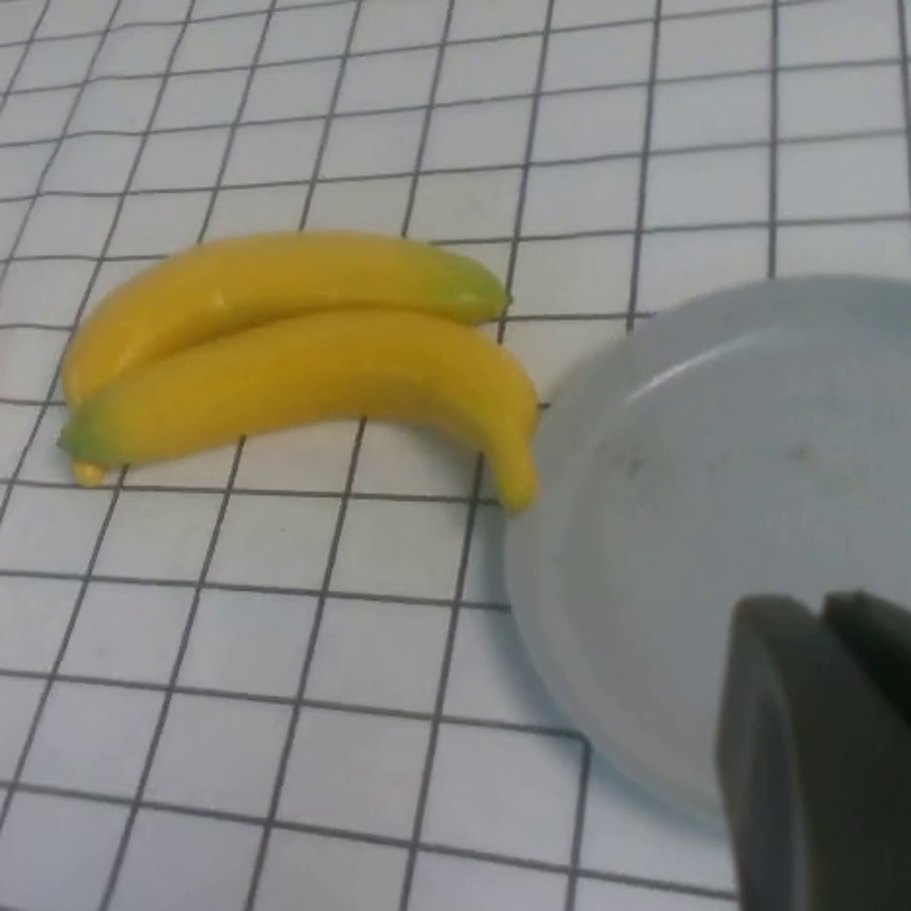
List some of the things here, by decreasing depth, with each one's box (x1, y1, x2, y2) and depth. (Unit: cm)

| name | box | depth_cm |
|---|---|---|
| yellow banana | [62, 232, 507, 408] | 46.2 |
| yellow banana | [59, 310, 536, 509] | 41.6 |

